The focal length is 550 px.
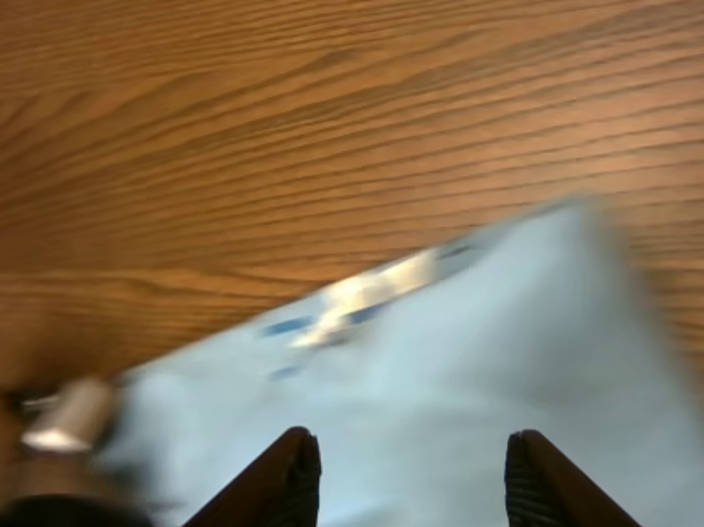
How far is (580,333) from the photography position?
0.258 m

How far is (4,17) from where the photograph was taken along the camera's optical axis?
0.401m

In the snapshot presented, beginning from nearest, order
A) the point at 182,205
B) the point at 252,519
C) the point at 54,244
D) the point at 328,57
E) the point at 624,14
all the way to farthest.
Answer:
the point at 252,519, the point at 624,14, the point at 328,57, the point at 182,205, the point at 54,244

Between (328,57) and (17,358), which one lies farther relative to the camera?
(17,358)

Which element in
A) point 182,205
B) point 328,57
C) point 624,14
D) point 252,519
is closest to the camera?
point 252,519

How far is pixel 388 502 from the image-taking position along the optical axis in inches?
11.84

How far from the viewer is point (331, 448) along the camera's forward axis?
31.3cm

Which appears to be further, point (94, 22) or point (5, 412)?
point (5, 412)

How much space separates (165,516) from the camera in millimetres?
362

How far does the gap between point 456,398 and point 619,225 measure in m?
0.121

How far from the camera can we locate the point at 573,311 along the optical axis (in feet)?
0.851

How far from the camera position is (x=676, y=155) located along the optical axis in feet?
0.782

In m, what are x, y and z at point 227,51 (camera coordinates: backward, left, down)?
(-0.331, 0.073, -0.126)

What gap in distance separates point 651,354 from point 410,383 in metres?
0.122

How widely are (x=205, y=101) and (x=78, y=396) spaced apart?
0.190 metres

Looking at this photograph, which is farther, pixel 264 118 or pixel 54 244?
pixel 54 244

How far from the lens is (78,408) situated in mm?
333

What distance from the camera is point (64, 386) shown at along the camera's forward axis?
391mm

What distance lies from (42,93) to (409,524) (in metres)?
0.364

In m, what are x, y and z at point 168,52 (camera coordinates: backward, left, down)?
(-0.348, 0.112, -0.130)

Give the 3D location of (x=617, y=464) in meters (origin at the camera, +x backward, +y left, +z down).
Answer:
(-0.254, -0.130, 0.098)

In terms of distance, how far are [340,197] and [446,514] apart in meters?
0.181

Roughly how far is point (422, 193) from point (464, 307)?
0.211 ft
